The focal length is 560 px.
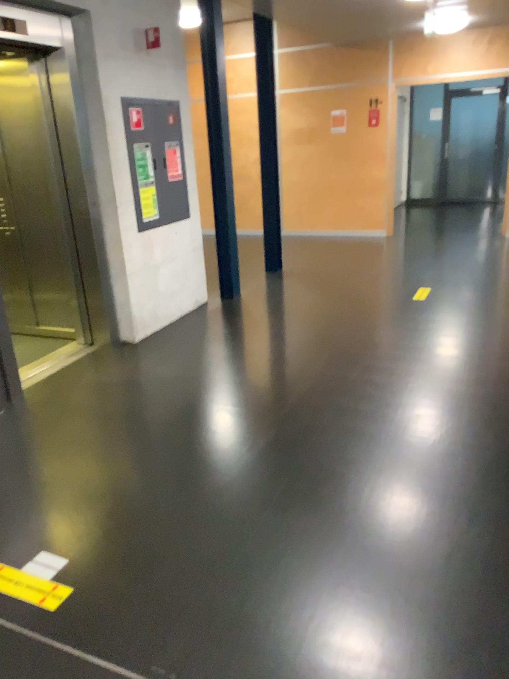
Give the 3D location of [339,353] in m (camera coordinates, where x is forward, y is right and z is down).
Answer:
(3.95, 0.61, 0.15)

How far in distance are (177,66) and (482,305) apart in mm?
3234

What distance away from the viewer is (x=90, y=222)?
13.4 feet

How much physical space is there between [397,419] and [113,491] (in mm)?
1521

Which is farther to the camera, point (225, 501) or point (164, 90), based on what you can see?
point (164, 90)

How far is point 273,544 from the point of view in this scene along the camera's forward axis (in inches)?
84.2

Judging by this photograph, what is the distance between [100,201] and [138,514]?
2.49m

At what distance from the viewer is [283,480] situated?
2.54 meters

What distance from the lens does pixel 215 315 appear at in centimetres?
491

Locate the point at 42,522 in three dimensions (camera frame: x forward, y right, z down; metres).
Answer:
(2.33, -0.89, 0.80)

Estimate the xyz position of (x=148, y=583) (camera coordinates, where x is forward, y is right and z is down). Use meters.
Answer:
(1.98, -0.37, 0.89)

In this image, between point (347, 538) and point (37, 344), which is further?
point (37, 344)

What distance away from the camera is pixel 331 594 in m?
1.88

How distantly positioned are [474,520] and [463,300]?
9.76ft

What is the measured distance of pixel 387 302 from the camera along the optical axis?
16.2ft

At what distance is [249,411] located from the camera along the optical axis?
3.21 m

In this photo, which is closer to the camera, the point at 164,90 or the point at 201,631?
the point at 201,631

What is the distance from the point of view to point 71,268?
423 cm

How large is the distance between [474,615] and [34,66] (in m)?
4.01

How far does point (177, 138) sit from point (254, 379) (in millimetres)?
2355

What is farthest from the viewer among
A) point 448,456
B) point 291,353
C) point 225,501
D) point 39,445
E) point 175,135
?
point 175,135

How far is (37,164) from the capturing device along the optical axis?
4.18 m

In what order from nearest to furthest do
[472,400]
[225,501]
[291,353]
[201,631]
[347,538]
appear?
[201,631] < [347,538] < [225,501] < [472,400] < [291,353]
